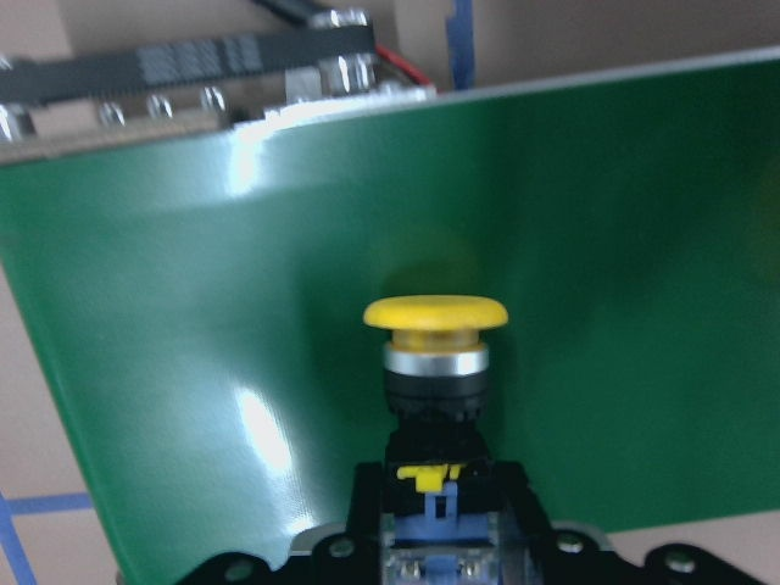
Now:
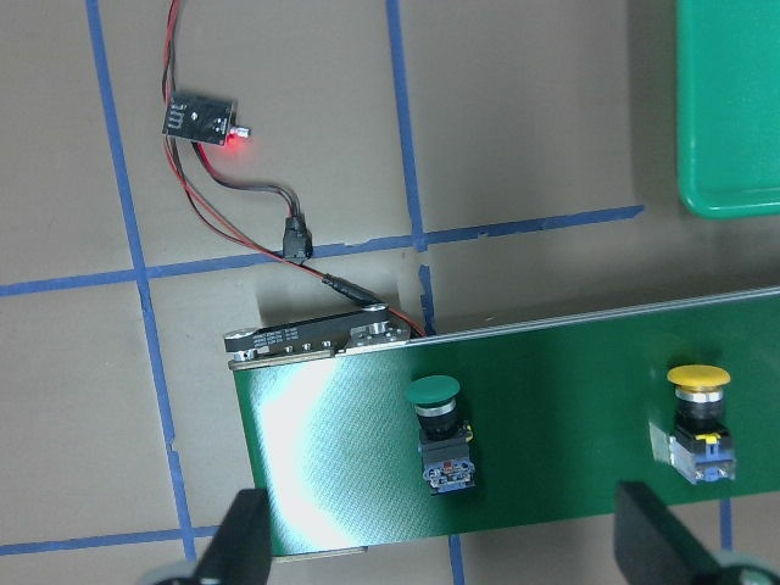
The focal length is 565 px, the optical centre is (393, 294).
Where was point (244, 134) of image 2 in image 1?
out of view
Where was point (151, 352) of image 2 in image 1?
out of view
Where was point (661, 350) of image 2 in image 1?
out of view
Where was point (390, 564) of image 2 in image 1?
hidden
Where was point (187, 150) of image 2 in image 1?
out of view
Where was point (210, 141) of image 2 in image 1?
out of view
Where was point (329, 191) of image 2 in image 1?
out of view
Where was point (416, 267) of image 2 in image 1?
out of view
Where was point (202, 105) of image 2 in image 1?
out of view
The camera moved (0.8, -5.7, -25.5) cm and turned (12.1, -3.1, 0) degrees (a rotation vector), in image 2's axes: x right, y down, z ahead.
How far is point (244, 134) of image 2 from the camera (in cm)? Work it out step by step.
In image 1: out of view, so can't triangulate
Depth by eye: about 46.1 cm
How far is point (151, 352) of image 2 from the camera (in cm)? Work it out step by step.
In image 1: out of view, so can't triangulate
Depth by eye: about 49.4 cm
